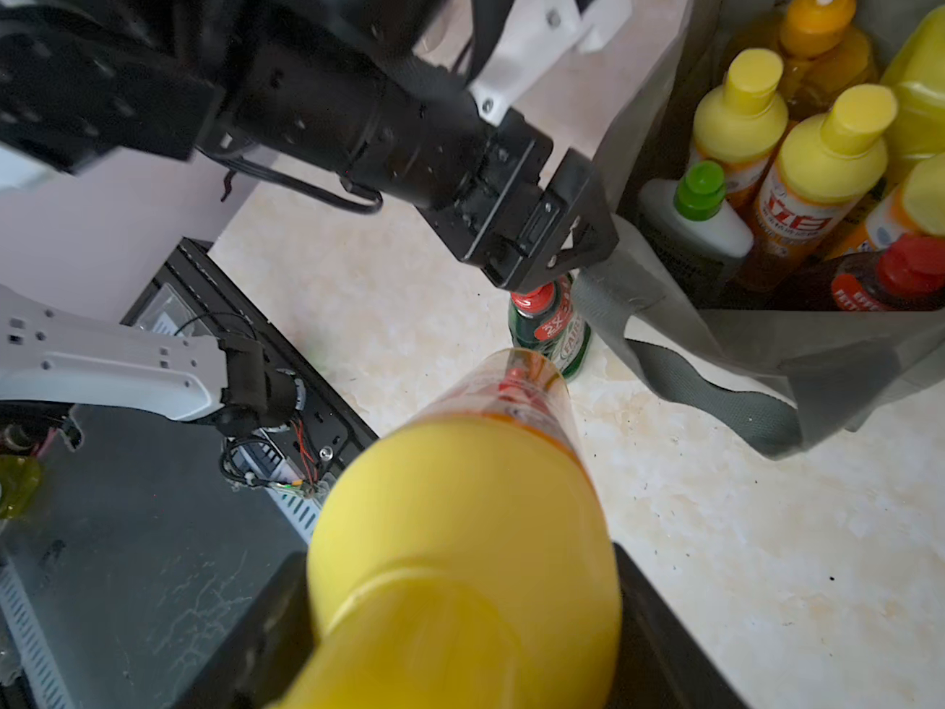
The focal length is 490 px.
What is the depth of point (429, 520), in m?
0.07
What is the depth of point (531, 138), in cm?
21.0
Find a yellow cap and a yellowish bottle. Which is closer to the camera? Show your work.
Yellow cap: at (862, 112), depth ~ 25.9 cm
Yellowish bottle: at (742, 112), depth ~ 30.2 cm
Compare the depths: 25.9 < 30.2
Answer: yellow cap
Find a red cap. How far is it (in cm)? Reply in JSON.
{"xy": [920, 259], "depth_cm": 26.1}
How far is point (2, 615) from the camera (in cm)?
64.5
